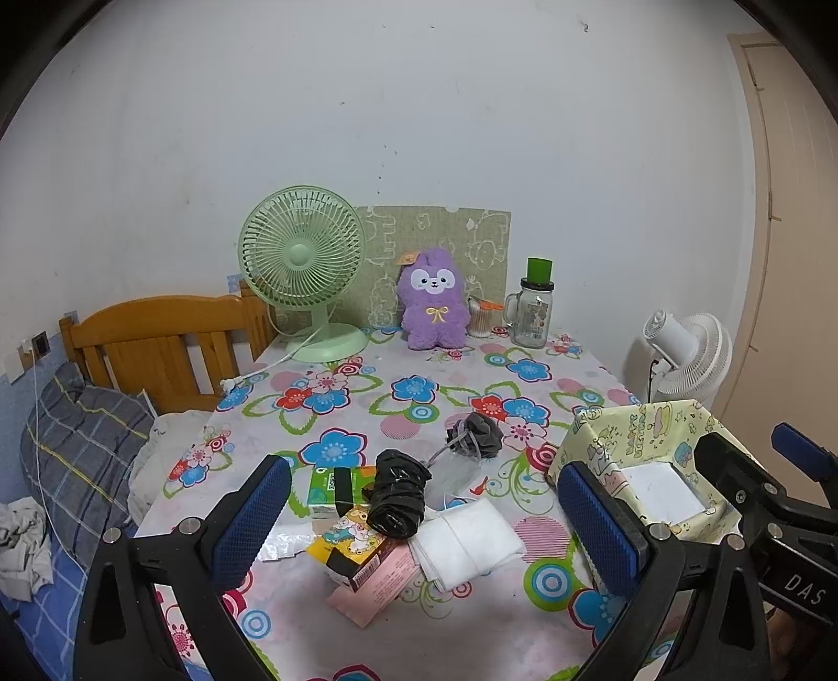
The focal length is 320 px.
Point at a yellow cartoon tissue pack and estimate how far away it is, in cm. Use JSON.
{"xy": [350, 549], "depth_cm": 22.4}
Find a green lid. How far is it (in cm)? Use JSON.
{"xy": [539, 268], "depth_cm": 60.2}
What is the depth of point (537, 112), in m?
0.557
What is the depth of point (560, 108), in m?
0.548
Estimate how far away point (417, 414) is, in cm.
45.2
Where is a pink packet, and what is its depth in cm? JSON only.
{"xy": [362, 604], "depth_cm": 20.0}
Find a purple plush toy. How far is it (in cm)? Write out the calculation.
Location: (429, 287)
Edge pixels: (403, 303), (463, 295)
Apparent span = sqrt((463 - 403)^2 + (303 - 295)^2) = 61 px
Physical span: about 12.6 cm
Depth = focal length * physical span / apparent span = 320 * 12.6 / 61 = 66.1 cm
